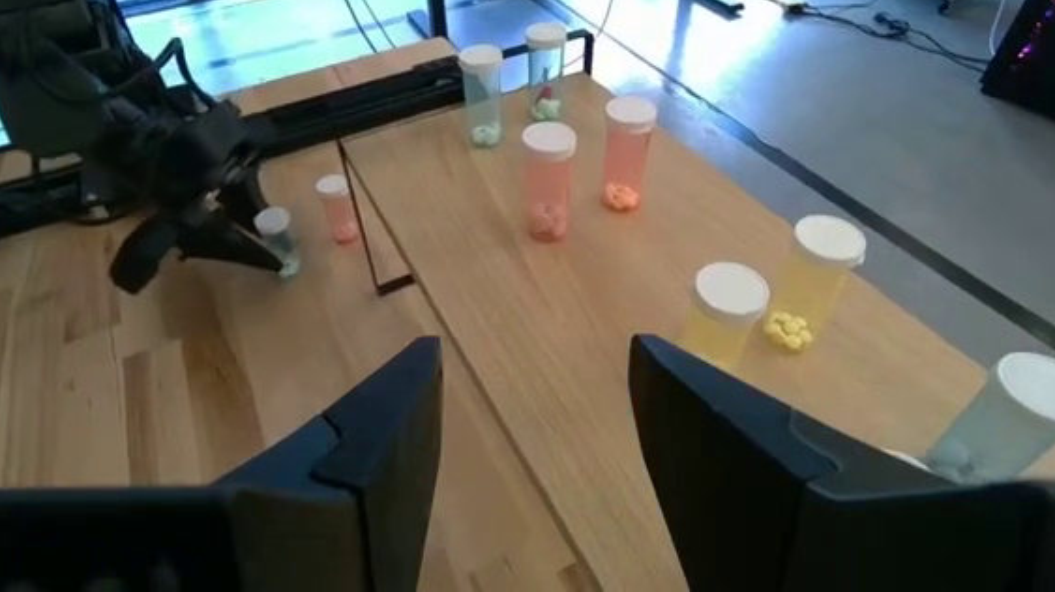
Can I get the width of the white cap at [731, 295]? 2.6 cm
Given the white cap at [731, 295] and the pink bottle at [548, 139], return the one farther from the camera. the pink bottle
